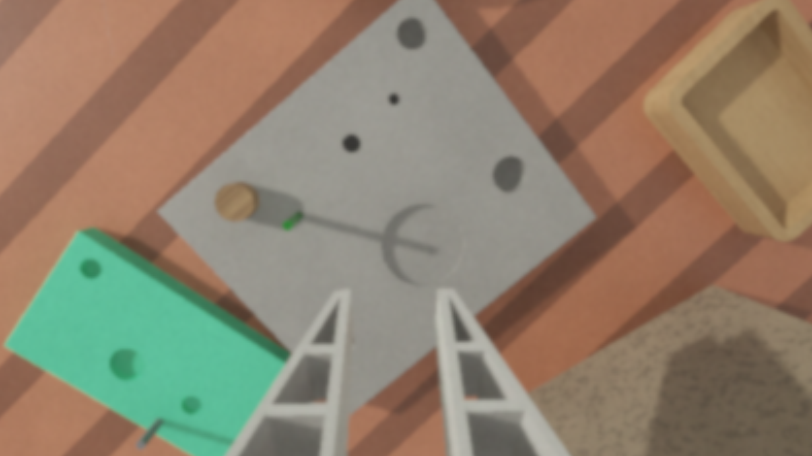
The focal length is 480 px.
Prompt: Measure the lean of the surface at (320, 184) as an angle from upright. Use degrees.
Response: 90°.

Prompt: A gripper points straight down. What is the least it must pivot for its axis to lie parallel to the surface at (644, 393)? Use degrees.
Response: 0°.

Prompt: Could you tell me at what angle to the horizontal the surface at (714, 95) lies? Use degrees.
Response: 0°.

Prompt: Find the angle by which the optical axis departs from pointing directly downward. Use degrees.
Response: 10°.

